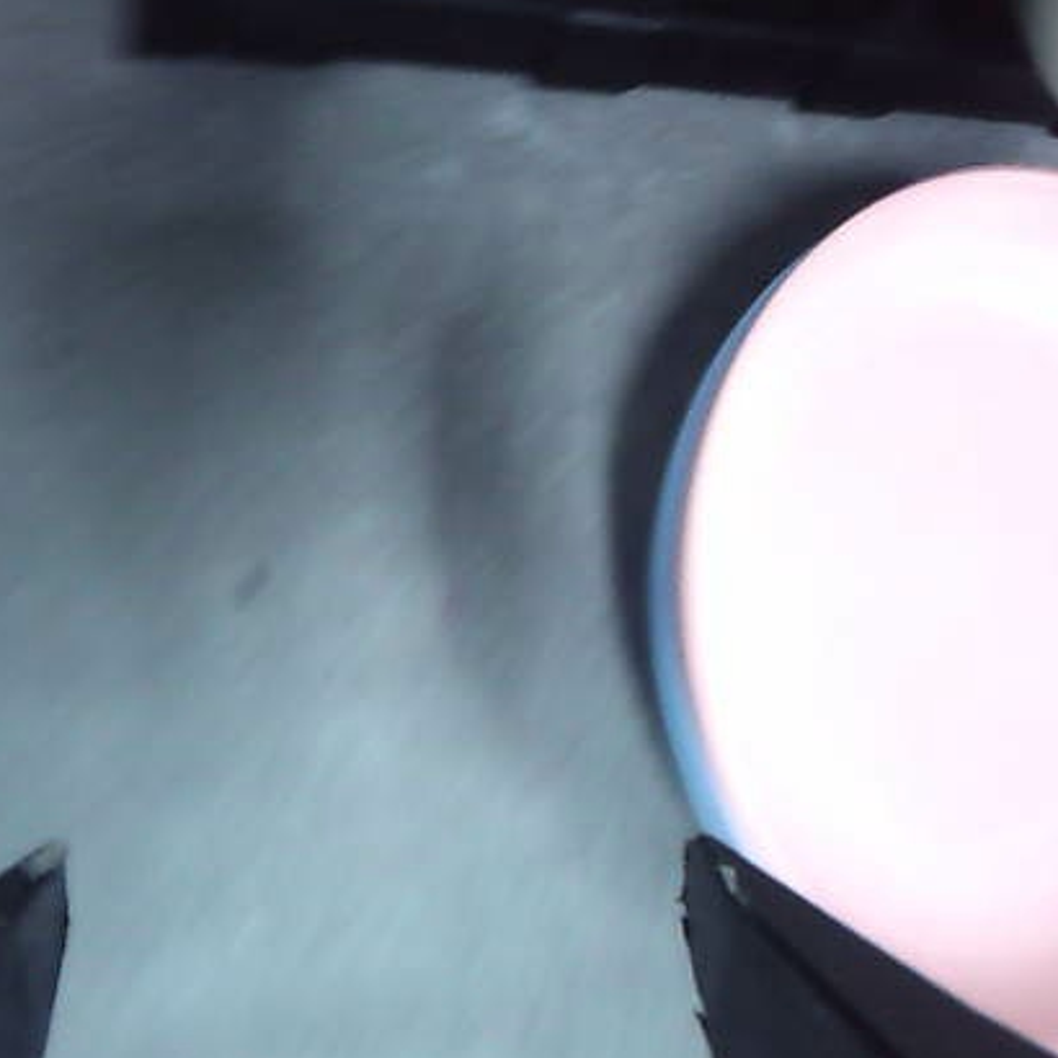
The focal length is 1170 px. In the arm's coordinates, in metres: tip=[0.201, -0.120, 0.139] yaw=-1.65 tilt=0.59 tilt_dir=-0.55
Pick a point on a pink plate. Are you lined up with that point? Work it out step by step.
Pink plate: pixel (935, 519)
Where the gripper would land: (217, 835)
Error right in the picture: about 0.170 m
Error up in the picture: about 0.072 m
Picture right, in the arm's axes = (cos(yaw), sin(yaw)) = (cos(-1.65), sin(-1.65)) = (-0.079, -0.997)
Picture up, in the arm's axes = (-sin(yaw), cos(yaw)) = (0.997, -0.079)
Move = error right * picture right + error up * picture up = 0.170 * (-0.079, -0.997) + 0.072 * (0.997, -0.079) = (0.058, -0.175) m
New position = tip + move = (0.201, -0.120) + (0.058, -0.175) = (0.259, -0.295) m
Length of the move = sqrt(0.058^2 + (-0.175)^2) = 0.184 m
Lined up (within 0.02 m)? 0.184 >= 0.02, so no
